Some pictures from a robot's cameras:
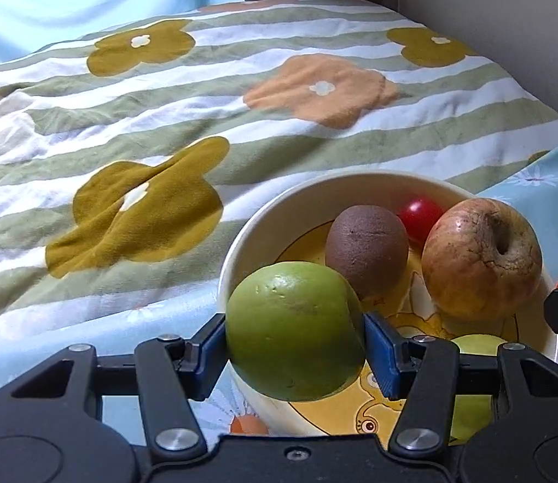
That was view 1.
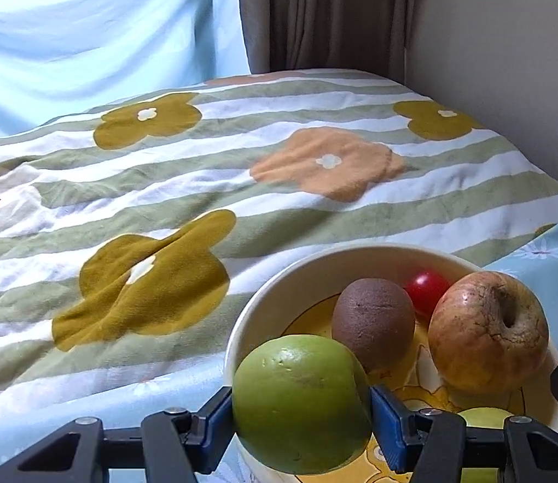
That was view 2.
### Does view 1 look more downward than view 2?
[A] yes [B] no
[A]

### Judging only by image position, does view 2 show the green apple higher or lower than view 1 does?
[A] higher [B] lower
[B]

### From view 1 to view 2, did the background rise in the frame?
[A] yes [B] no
[B]

